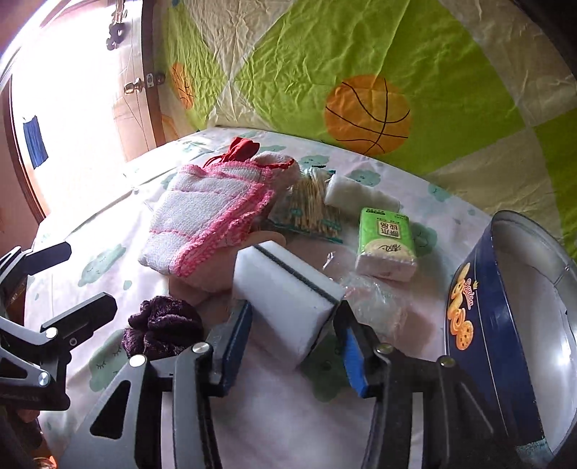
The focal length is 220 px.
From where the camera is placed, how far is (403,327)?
0.463 feet

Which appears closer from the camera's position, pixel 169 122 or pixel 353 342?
pixel 353 342

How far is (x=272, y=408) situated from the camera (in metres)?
0.10

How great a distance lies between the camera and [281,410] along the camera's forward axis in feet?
0.34

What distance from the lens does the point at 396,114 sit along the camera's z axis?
0.26 m

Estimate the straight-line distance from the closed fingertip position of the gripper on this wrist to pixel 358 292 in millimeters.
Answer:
48

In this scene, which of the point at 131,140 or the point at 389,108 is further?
the point at 131,140

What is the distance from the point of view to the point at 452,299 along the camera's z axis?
0.14m

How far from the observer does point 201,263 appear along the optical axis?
0.423 ft

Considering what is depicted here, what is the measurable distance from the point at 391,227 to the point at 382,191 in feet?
0.41

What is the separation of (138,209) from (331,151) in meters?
0.33

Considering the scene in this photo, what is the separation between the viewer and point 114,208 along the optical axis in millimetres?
254

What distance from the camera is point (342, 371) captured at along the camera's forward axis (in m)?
0.12

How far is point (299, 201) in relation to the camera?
0.737ft

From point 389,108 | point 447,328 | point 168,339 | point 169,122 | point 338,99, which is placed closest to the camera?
point 168,339

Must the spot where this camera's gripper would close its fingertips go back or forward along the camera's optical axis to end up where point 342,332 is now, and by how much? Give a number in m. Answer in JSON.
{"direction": "back", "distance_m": 0.033}

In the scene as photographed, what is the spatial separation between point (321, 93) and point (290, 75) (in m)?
0.07

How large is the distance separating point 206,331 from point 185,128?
798 millimetres

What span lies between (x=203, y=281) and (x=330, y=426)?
12.1 centimetres

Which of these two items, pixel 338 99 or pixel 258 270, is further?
pixel 338 99

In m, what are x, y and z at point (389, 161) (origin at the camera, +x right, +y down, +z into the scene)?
(0.168, -0.149, 0.331)

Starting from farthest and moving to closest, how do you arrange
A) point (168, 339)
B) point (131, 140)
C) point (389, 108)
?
point (131, 140)
point (389, 108)
point (168, 339)

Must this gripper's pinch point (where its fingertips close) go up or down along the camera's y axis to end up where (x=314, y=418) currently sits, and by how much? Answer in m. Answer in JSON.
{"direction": "down", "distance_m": 0.061}

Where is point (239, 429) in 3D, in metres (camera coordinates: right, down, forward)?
(-0.029, 0.104, 0.093)

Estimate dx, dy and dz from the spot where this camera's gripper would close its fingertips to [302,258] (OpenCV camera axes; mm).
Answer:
(8, -28, 60)

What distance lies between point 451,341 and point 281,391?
0.401 ft

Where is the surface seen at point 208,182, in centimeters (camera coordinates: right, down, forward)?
(-6.9, -5.6, 17.2)
